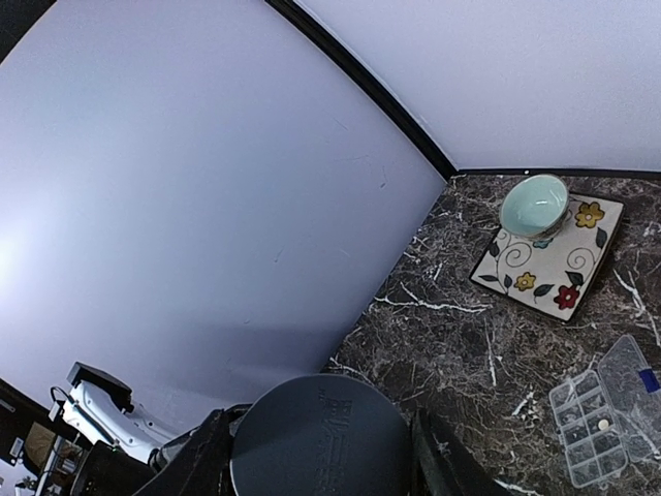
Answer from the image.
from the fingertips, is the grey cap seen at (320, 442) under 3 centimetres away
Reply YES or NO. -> YES
